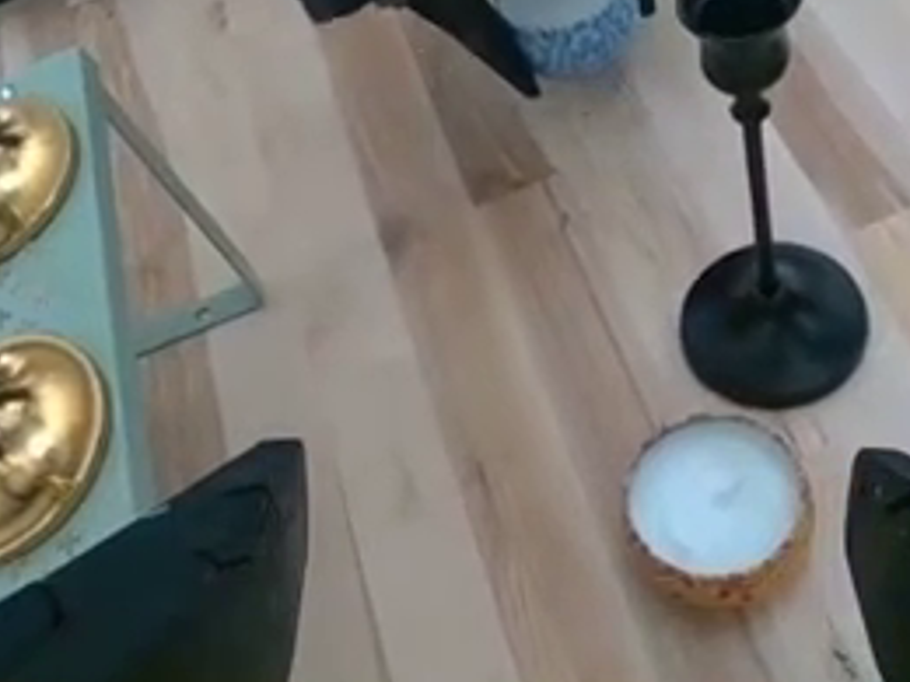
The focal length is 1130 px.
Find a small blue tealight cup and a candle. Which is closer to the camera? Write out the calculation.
Small blue tealight cup: at (568, 12), depth ≈ 48.8 cm
Candle: at (719, 487), depth ≈ 36.8 cm
Depths: 36.8 < 48.8
Closer: candle
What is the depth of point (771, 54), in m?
0.298
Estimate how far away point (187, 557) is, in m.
0.078
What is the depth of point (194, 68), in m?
0.599
